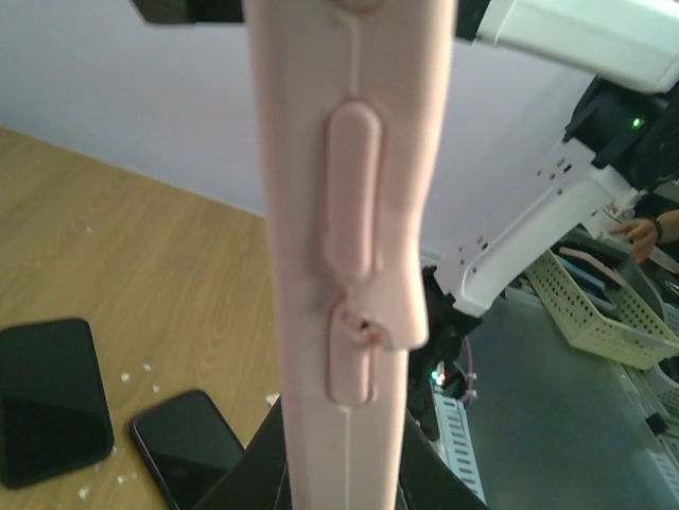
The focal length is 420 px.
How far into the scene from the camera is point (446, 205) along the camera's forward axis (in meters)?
0.760

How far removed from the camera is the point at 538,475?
1.680 feet

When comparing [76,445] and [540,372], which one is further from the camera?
[540,372]

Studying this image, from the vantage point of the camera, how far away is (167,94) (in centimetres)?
63.8

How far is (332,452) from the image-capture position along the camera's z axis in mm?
56

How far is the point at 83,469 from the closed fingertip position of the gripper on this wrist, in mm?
340

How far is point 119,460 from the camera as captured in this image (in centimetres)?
34.6

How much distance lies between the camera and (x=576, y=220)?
39.2cm

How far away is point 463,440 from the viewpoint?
0.507 metres

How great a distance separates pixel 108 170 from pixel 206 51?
0.231 meters

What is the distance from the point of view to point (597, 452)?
58.7cm

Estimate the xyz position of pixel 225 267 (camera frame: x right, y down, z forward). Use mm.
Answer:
(-154, 11, 571)

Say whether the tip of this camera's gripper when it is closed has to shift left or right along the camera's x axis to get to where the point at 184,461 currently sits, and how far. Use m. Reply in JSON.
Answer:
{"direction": "left", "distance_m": 0.133}

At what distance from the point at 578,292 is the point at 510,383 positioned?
26.4 cm

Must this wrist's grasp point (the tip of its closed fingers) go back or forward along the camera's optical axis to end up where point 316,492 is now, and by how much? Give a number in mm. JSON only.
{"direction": "back", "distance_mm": 40}

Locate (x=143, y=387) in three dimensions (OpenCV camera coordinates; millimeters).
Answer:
(-188, 124, 401)

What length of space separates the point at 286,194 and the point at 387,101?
1.5cm

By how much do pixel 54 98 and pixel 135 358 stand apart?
0.475 m

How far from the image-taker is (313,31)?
0.131ft

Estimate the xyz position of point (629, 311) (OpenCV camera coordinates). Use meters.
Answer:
(0.608, 0.109, 0.859)

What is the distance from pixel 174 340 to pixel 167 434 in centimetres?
11.1

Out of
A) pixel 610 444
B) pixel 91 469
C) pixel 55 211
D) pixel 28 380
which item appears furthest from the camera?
pixel 610 444

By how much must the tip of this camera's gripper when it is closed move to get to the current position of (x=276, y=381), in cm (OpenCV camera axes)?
(-7.0, 10.3, 37.1)

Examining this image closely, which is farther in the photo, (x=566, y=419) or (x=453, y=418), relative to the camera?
(x=566, y=419)

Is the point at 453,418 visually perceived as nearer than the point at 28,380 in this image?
No

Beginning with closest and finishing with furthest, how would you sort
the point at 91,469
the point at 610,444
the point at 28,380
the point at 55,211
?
the point at 91,469
the point at 28,380
the point at 55,211
the point at 610,444

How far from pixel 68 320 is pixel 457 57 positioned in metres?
0.604
